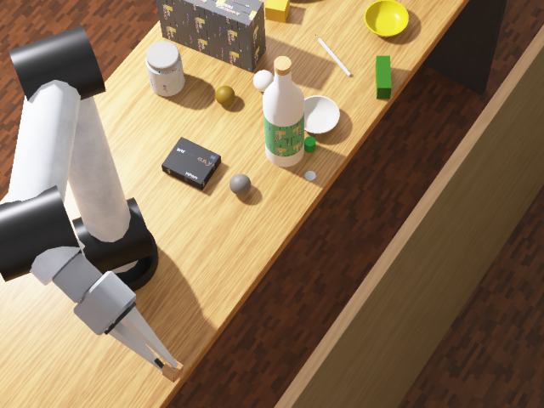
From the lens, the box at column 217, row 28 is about 2.4 m away.
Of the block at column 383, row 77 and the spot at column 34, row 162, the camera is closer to the spot at column 34, row 162.
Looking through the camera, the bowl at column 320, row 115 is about 2.4 m away.
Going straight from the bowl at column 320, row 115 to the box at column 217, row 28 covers 0.3 m.
